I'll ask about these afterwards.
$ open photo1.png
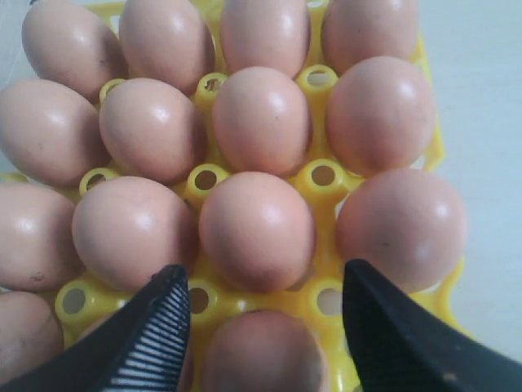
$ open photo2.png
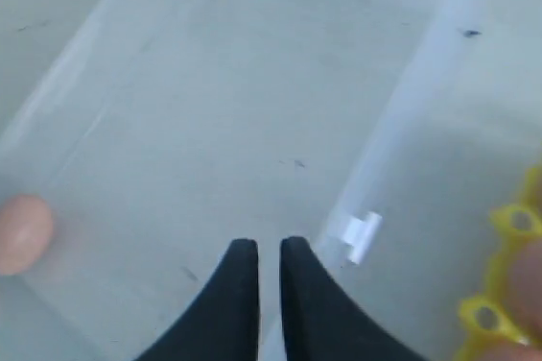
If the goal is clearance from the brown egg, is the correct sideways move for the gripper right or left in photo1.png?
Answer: left
